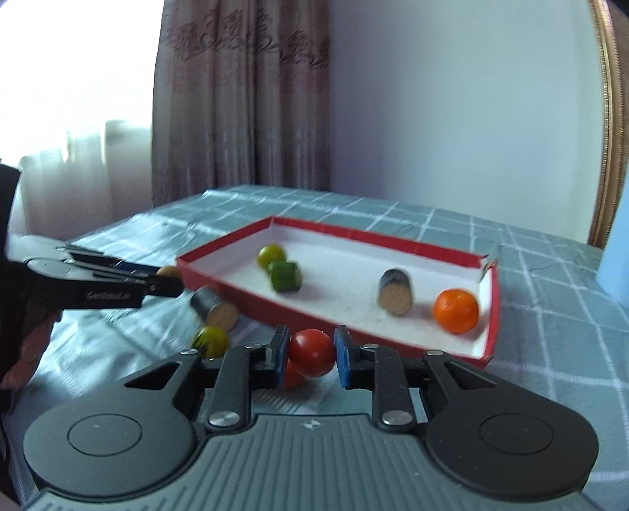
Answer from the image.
Input: depth from camera for the small round red tomato at 312,353
(A) 23.7 cm (B) 12.4 cm (C) 45.3 cm
Output: (B)
Input: Looking at this photo, what's the depth of the yellow-green tomato at 210,341?
(A) 28.7 cm (B) 19.7 cm
Output: (B)
Input: Estimate the distance that separates the yellow-green tomato at 210,341 and the small round red tomato at 312,353.
(A) 20.3 cm (B) 5.4 cm (C) 39.4 cm (D) 10.4 cm
Output: (D)
Input: Is the point at 494,193 or the point at 186,232 the nearer one?
(A) the point at 186,232 (B) the point at 494,193
Output: (A)
Input: Depth reading at the point at 333,184?
(A) 35.9 cm (B) 92.5 cm (C) 57.6 cm (D) 148.5 cm
Output: (D)
Input: camera to the point at 178,185 longer than camera to the point at 138,337?
(A) No (B) Yes
Output: (B)
Input: need distance the point at 494,193 to the point at 432,175
(A) 55.9 cm (B) 230.6 cm (C) 113.5 cm (D) 27.5 cm
Output: (D)
Input: 90 cm — is the point at 109,242 closer than that to the camera?
(A) No (B) Yes
Output: (B)
